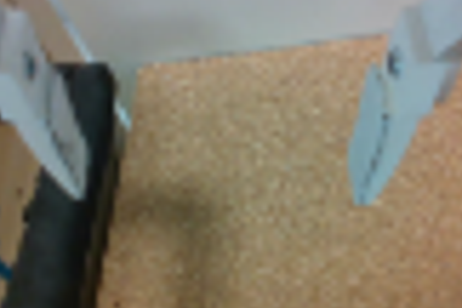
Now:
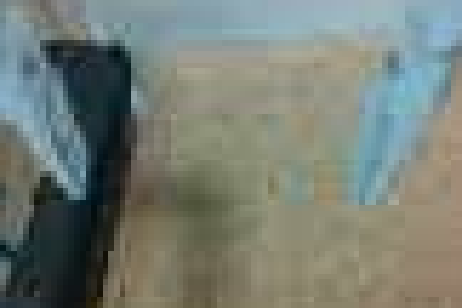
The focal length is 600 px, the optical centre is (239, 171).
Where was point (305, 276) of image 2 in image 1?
[294, 279]
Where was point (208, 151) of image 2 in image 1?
[195, 161]
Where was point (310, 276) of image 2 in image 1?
[299, 279]
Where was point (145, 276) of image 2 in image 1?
[138, 286]
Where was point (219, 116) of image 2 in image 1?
[205, 127]
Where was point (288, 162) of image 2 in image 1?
[275, 169]
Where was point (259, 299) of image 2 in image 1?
[250, 304]
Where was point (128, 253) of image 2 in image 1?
[120, 265]
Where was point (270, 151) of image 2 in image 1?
[258, 158]
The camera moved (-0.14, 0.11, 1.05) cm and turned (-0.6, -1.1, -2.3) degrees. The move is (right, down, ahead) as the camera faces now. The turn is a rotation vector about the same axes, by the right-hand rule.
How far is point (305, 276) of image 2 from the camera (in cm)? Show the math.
Match in image 1: (294, 279)
Lens distortion: small
Without the rotation = (294, 279) rotated by (0.6, 1.1, 2.3) degrees = (301, 275)
Parallax in x = 301 - 305 = -4 px, too small to triangulate
Depth ≈ 38.3 cm
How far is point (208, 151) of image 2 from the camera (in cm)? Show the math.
Match in image 1: (195, 161)
Lens distortion: small
Without the rotation = (195, 161) rotated by (0.6, 1.1, 2.3) degrees = (207, 153)
Parallax in y = 153 - 151 = 2 px, too small to triangulate
Depth ≈ 45.5 cm
